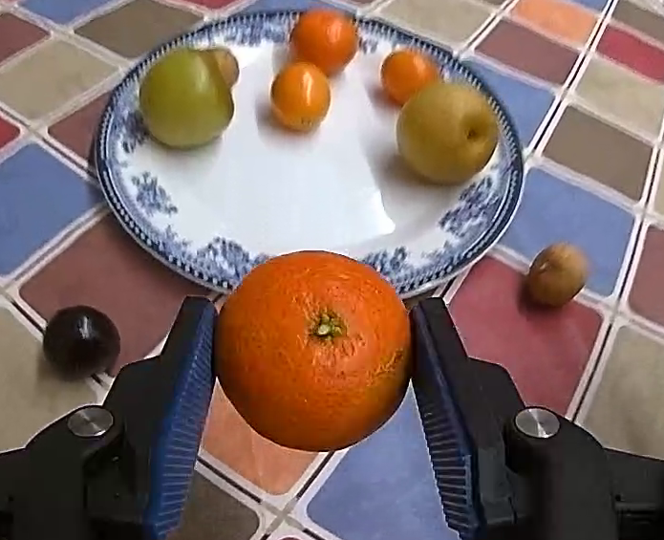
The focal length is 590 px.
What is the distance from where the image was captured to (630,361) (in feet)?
0.781

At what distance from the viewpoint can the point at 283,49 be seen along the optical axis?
337 millimetres

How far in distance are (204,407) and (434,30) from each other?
13.67 inches

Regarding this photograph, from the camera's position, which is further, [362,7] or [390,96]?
[362,7]

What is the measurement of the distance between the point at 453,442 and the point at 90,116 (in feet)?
0.925

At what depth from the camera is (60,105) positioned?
30.0cm

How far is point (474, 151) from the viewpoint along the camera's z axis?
262 mm

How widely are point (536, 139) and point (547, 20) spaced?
0.524 feet

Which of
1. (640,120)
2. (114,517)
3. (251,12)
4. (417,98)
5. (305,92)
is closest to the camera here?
(114,517)

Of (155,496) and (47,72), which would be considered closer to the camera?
(155,496)

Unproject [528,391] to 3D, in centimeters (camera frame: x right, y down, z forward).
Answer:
(7.9, 5.1, 22.7)

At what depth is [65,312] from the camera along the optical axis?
0.201 m

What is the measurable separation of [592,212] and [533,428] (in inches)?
9.48

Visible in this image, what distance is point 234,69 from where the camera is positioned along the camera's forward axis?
1.009 ft

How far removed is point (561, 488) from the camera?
0.070m

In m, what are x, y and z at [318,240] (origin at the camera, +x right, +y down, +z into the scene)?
(-0.006, -0.013, 0.259)

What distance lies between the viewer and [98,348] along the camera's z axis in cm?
20.3

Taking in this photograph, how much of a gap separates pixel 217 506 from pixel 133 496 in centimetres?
13.0

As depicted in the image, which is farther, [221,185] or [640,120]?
[640,120]

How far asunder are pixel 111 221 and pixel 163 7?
19.9cm

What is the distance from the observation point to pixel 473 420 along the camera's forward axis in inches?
3.42

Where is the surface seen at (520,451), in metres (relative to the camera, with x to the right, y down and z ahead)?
(0.027, 0.027, 0.080)

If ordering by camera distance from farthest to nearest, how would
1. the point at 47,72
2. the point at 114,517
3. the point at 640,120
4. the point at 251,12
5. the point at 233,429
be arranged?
1. the point at 251,12
2. the point at 640,120
3. the point at 47,72
4. the point at 233,429
5. the point at 114,517
